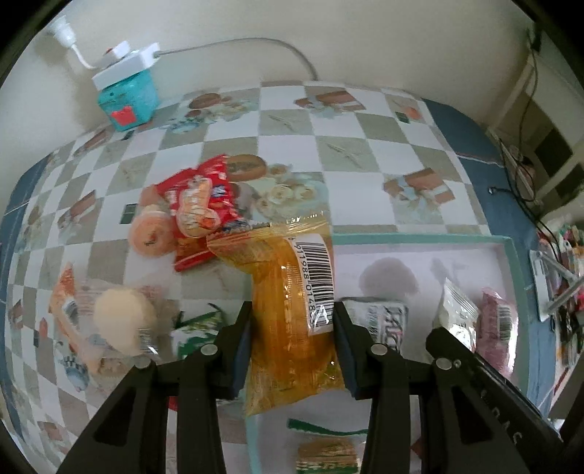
Is the point at [214, 85] or is the point at [303, 262] the farther one from the camera?
The point at [214, 85].

How far is the point at [187, 180] from the point at [276, 122]?
14.8 cm.

how far is the point at [267, 335] from the point at [303, 262] in real life
3.7 cm.

